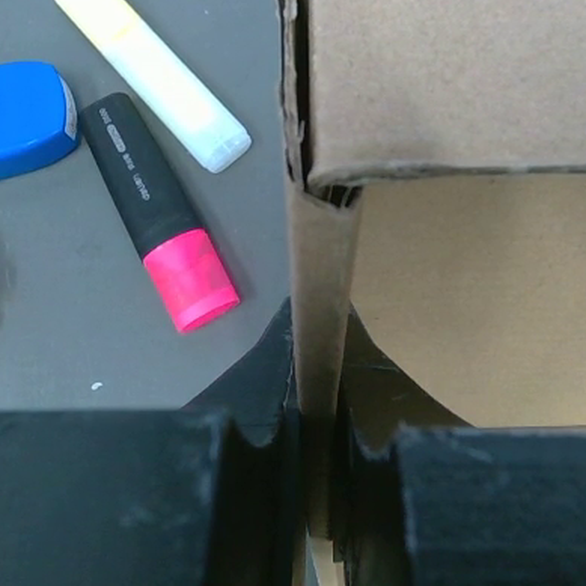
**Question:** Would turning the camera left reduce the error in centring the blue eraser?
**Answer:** yes

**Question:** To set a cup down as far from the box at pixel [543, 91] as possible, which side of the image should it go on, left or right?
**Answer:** left

